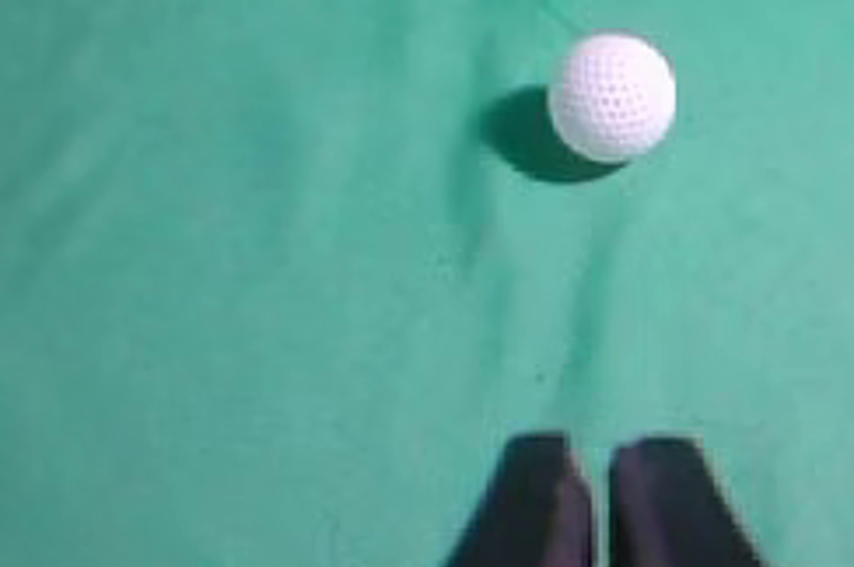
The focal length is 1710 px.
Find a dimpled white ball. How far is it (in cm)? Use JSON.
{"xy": [610, 96], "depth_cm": 51.8}
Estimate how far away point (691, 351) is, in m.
0.50
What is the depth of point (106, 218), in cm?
54.0
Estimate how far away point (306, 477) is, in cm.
47.4
